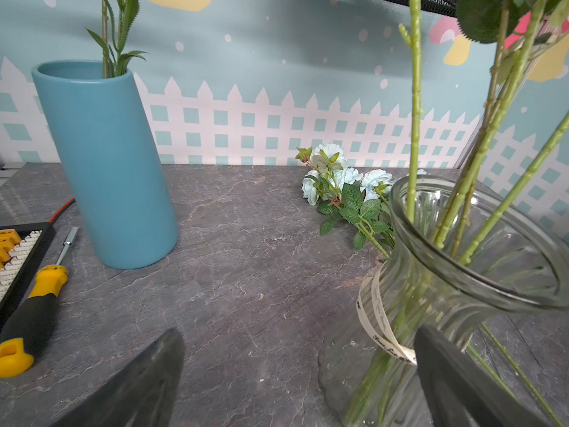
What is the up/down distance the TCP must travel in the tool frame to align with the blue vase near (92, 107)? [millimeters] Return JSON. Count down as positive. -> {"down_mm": -67}
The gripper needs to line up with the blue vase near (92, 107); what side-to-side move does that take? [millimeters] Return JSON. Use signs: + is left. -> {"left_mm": 176}
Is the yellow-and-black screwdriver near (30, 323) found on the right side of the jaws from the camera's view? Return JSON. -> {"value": false}
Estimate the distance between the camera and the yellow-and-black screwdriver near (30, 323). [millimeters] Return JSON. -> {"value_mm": 224}
